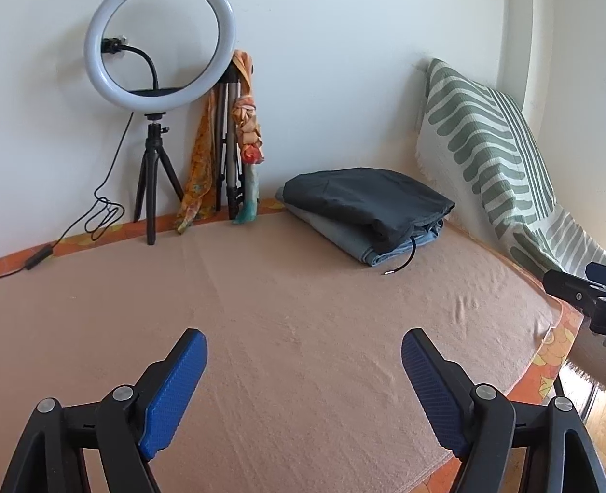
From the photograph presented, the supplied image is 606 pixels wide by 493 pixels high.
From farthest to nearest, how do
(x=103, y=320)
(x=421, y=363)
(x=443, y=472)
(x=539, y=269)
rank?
(x=539, y=269) → (x=103, y=320) → (x=443, y=472) → (x=421, y=363)

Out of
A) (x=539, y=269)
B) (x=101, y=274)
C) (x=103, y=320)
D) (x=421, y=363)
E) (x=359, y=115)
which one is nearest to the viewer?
(x=421, y=363)

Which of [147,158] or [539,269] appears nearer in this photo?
[147,158]

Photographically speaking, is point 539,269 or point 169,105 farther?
point 539,269

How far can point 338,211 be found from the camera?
0.50 metres

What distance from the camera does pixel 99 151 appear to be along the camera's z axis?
1.428 feet

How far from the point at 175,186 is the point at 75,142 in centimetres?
22.7

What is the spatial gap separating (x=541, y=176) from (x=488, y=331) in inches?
33.08

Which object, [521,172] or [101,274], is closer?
[101,274]

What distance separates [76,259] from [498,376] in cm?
67.1

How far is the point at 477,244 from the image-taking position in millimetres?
594

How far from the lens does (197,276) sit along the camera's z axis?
1.352ft

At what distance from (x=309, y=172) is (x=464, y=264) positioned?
1.350 feet

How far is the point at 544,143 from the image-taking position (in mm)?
1012

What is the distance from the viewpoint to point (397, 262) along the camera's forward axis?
494 mm

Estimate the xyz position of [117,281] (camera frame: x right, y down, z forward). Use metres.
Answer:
(-0.277, 0.052, 0.380)

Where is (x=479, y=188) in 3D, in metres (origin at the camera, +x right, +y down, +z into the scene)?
(0.455, -0.151, 0.657)

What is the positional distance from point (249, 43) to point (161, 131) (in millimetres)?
242

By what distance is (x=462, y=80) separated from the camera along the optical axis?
64.7 cm

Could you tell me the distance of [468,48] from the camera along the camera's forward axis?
725mm

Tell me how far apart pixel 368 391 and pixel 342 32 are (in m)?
0.69

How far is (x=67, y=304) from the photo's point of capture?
1.054 feet

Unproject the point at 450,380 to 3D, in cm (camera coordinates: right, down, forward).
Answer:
(4.4, 4.0, 7.4)
